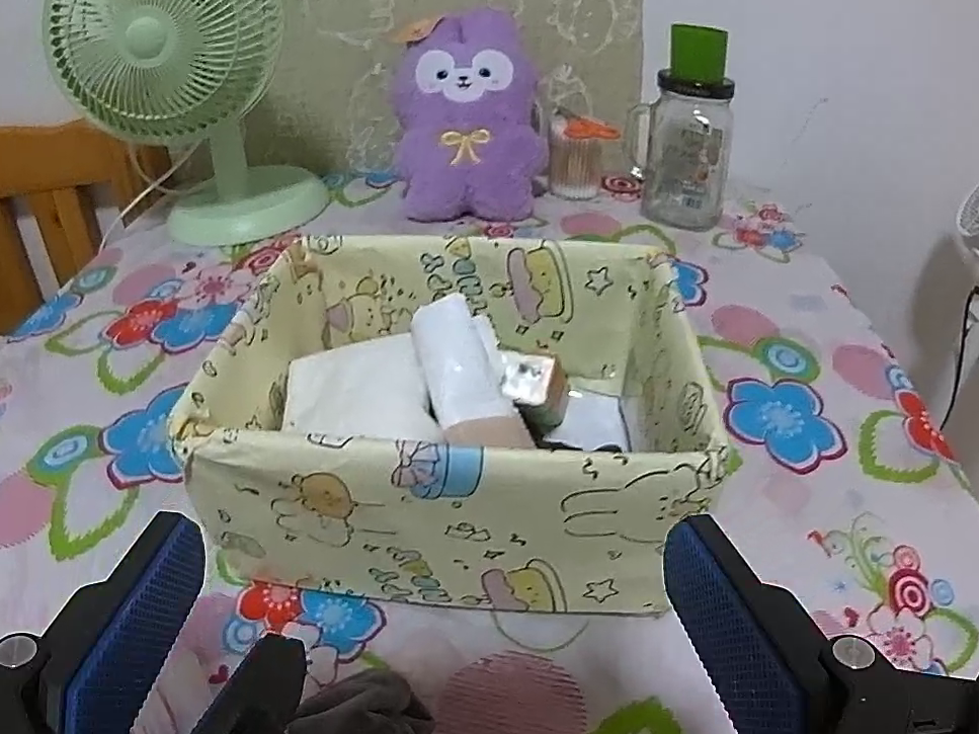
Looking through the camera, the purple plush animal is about 0.53m away.
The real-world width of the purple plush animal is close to 0.12m.
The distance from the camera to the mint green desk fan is 0.40m.
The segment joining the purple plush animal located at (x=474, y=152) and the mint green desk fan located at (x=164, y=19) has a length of 0.29m.
